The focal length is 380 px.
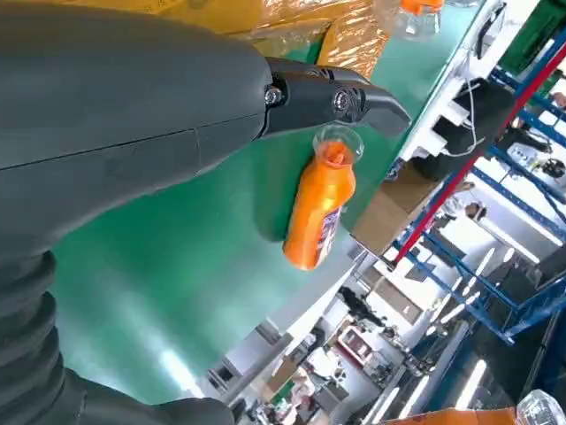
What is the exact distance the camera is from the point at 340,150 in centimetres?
49.0

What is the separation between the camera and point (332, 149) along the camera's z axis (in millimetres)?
488

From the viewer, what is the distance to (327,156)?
0.486m

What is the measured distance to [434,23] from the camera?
33.7 centimetres

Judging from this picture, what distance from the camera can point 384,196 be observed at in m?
1.014
